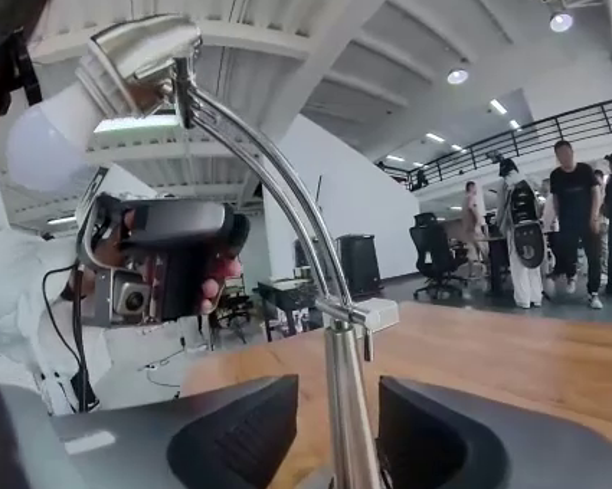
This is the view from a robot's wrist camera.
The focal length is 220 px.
Question: What depth does the camera see point x=376, y=334 at?
Answer: about 67.1 centimeters

Question: Please report the distance between the lens and point x=303, y=292.
Answer: about 153.0 centimeters

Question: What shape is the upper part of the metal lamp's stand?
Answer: A curved arc

Question: does point x=511, y=305 sit closer to the lens than the point seen at x=349, y=424 does
Reply YES or NO.
Answer: NO

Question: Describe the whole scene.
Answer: A metal lamp with a pale bulb stands between two dark gripper jaws in the foreground, beside a wooden surface. On the left is a dark mechanical device with a camera and cables. Behind is a large bright room with office chairs, a few people on the right, and a railing along an upper level.

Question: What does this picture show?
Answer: A robot gripper's dark jaws are on either side of a shiny metal lamp stand by a wooden tabletop, with people standing in a large white room behind.

Question: How long would a straight line from point x=448, y=338 to point x=511, y=305 be?
Answer: about 215.9 centimeters

